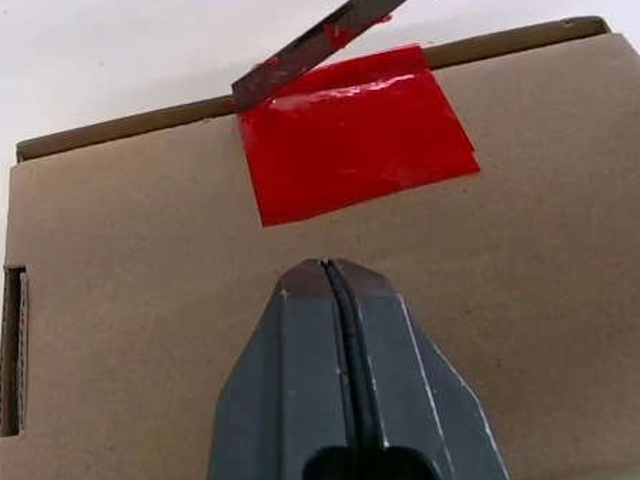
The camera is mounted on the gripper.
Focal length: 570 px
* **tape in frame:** true
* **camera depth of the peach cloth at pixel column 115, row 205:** peach cloth not found
